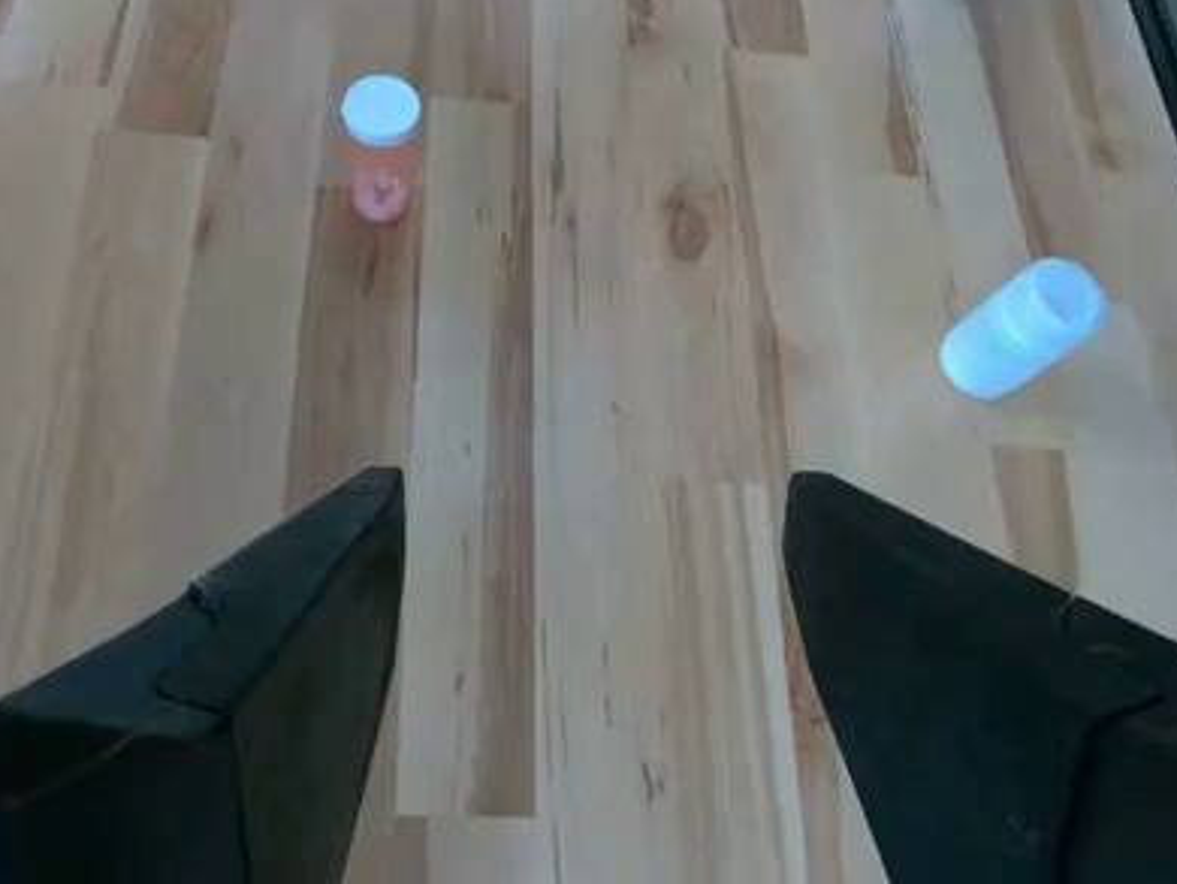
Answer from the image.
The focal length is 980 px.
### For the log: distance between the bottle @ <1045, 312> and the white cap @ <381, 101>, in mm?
245

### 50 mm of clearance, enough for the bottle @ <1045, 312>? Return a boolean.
True

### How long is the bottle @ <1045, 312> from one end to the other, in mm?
65

